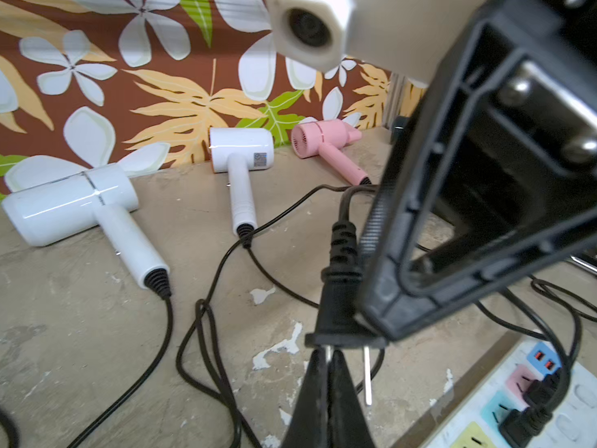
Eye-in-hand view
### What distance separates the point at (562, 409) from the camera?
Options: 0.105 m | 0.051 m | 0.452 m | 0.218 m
0.218 m

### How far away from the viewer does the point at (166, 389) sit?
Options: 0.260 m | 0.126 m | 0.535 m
0.260 m

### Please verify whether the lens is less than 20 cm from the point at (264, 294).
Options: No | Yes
No

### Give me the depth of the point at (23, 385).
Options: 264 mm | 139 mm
264 mm

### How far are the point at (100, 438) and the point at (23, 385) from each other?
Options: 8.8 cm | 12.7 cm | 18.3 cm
8.8 cm

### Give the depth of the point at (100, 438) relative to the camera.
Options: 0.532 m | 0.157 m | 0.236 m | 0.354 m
0.236 m

